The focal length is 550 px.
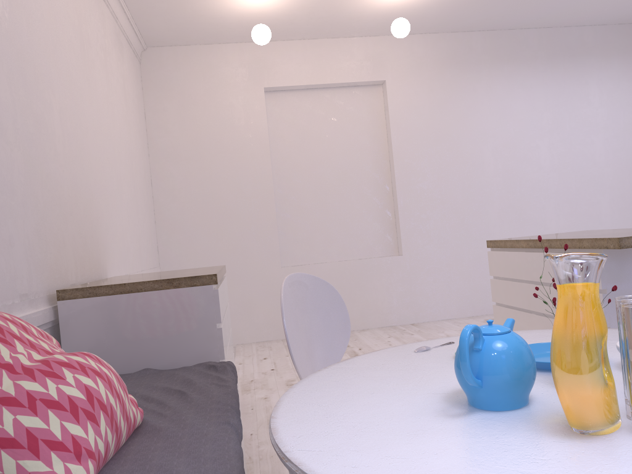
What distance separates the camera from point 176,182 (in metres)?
5.25

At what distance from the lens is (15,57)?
2.17 meters

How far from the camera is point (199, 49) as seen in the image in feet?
17.4

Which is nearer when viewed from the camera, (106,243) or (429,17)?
(106,243)

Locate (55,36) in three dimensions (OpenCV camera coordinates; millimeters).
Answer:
(-1287, -991, 2701)

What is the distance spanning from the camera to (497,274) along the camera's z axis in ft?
10.4

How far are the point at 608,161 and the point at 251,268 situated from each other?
3.94 meters

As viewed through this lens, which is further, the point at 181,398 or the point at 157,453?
the point at 181,398

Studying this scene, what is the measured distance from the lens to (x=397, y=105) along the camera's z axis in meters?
5.54

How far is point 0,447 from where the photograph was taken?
0.98 m

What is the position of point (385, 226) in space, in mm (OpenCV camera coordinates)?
(717, -111, 5649)

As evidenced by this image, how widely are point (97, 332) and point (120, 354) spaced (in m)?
0.13

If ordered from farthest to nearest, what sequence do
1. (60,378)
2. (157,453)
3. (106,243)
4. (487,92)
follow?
(487,92) → (106,243) → (157,453) → (60,378)

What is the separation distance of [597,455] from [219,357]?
5.90 ft

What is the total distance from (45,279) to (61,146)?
723 millimetres

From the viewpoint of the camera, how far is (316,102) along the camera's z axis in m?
5.58

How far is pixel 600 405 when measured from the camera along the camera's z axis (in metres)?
0.77

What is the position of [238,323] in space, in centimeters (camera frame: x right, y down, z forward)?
(-75, 84, 531)

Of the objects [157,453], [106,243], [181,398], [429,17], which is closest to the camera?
[157,453]

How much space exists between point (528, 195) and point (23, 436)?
5504mm

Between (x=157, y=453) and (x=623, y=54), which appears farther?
(x=623, y=54)

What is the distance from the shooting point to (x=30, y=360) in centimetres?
115

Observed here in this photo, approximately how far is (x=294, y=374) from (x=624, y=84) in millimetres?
4773
